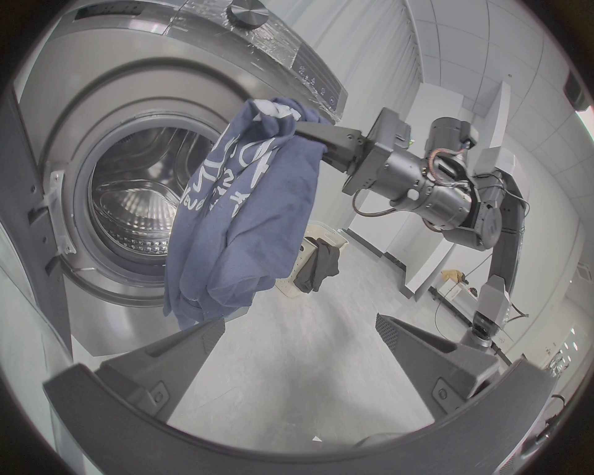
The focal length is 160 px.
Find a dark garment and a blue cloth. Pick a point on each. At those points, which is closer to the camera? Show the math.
Dark garment: at (320, 266), depth ≈ 67.4 cm
Blue cloth: at (244, 210), depth ≈ 14.5 cm
Comparison: 14.5 < 67.4
Answer: blue cloth
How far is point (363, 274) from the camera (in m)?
1.512
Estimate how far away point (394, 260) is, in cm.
233.6
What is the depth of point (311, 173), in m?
0.139
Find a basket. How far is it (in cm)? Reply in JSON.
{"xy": [316, 230], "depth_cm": 106.5}
